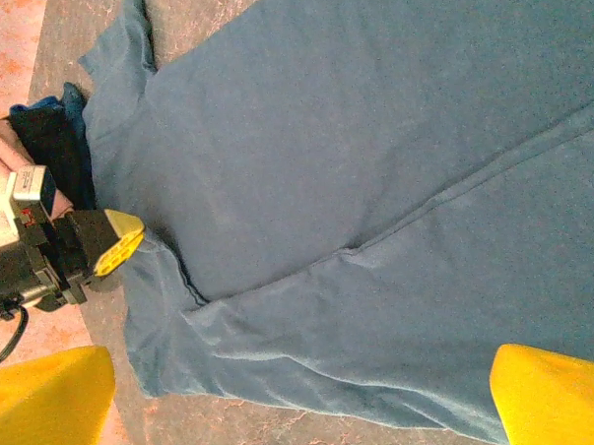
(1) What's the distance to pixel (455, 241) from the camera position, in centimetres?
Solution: It's about 21.3 centimetres away.
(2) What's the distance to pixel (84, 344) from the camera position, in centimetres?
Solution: It's about 80.2 centimetres away.
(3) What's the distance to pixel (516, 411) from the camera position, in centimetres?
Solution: It's about 8.4 centimetres away.
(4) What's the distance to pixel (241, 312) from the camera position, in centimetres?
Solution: It's about 36.7 centimetres away.
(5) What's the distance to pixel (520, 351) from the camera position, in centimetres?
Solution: It's about 8.4 centimetres away.
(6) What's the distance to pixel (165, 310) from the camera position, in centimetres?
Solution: It's about 48.2 centimetres away.
